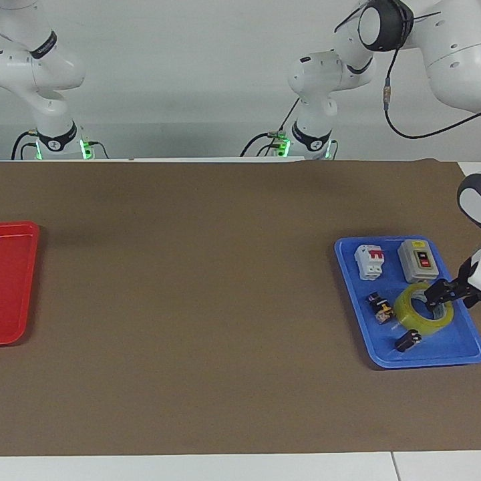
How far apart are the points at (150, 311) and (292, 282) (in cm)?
35.6
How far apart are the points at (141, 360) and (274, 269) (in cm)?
39.4
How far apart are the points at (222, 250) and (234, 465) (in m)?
0.492
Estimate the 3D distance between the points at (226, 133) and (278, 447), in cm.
147.5
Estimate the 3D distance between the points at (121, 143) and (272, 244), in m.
1.149
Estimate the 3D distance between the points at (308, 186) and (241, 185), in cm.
19.6
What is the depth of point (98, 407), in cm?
82.7
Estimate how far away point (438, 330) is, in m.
0.920
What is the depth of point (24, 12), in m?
0.953
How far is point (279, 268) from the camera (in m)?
1.029
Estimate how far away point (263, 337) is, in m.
0.922
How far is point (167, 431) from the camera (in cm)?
80.5
